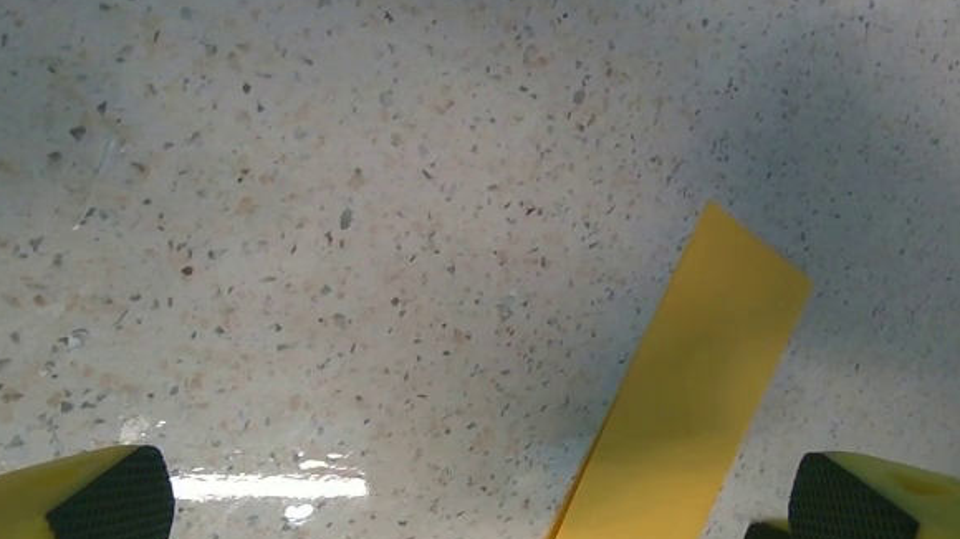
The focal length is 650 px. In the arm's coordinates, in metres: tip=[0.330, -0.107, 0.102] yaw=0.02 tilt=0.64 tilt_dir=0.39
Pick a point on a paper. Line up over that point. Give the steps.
Paper: pixel (684, 417)
Where the gripper would land: (279, 302)
Error right in the image ≈ 0.168 m
Error up in the image ≈ -0.085 m
Image right, in the arm's axes = (cos(yaw), sin(yaw)) = (cos(0.02), sin(0.02)) = (1.000, 0.020)
Image up, in the arm's axes = (-sin(yaw), cos(yaw)) = (-0.020, 1.000)
Move = error right × image right + error up × image up = 0.168 × (1.000, 0.020) + (-0.085) × (-0.020, 1.000) = (0.170, -0.082) m
New position = tip + move = (0.330, -0.107) + (0.170, -0.082) = (0.500, -0.189) m
Length of the move = √(0.170² + (-0.082)²) = 0.189 m
Lined up before the move (within 0.02 m)? 0.189 ≥ 0.02, so no
